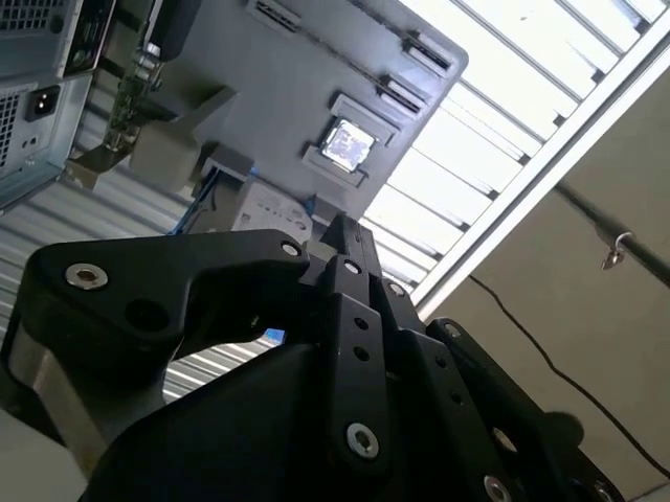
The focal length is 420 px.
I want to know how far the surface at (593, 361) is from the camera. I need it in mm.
Estimated at 1595 mm.
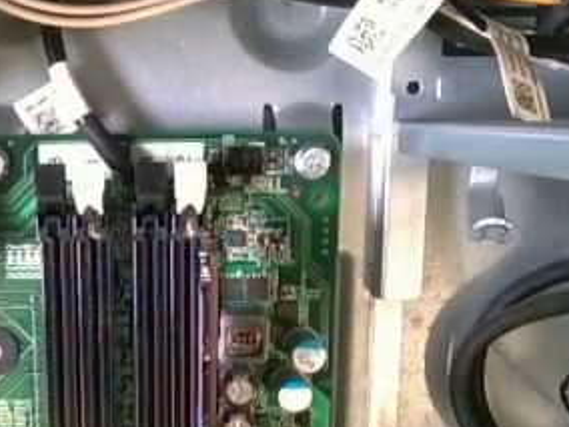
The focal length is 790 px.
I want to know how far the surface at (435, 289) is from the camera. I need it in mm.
Estimated at 206 mm.
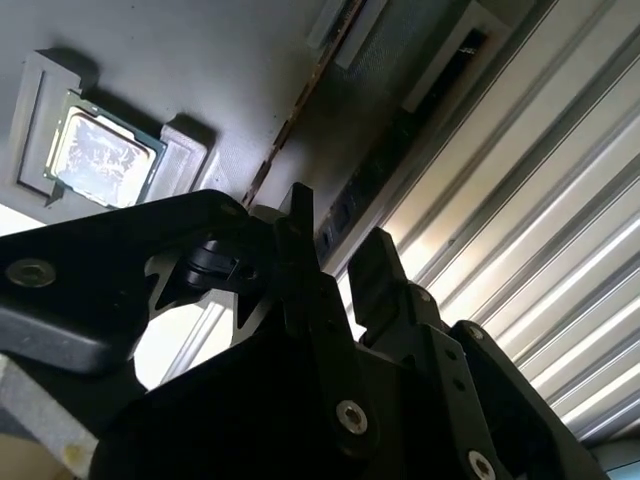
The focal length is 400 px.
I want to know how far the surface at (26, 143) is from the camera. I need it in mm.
Estimated at 145 mm.
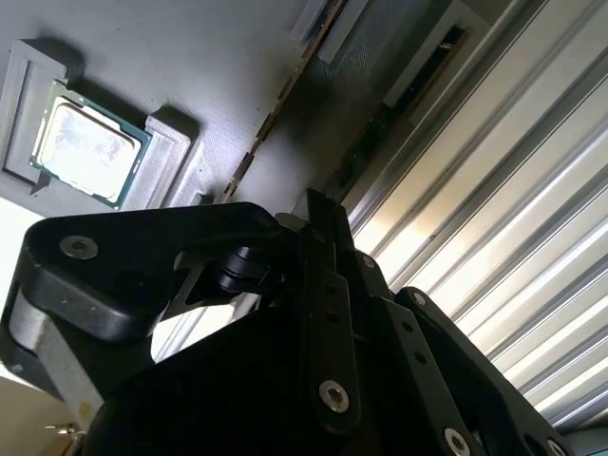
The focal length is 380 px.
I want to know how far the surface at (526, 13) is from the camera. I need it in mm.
Estimated at 136 mm.
